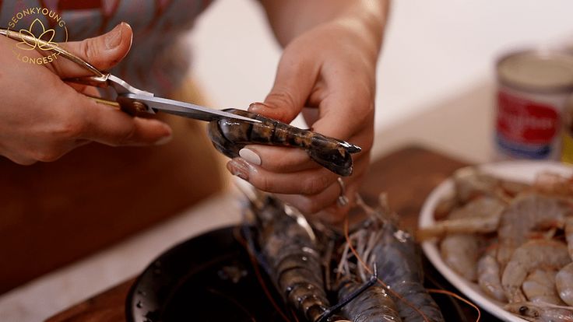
The prawn shell seen at (282,137) is at a depth of 65 centimetres.
Along the camera's viewing axis, point (455,267) is 81 centimetres out.
The camera is separated from point (295,148) by 67 centimetres.
distance from the prawn shell seen at (282,137) to point (455,267) is roughly 25 centimetres
The depth at point (461,187) is 92 centimetres.
The camera sees point (318,243) at a depth of 82 centimetres.
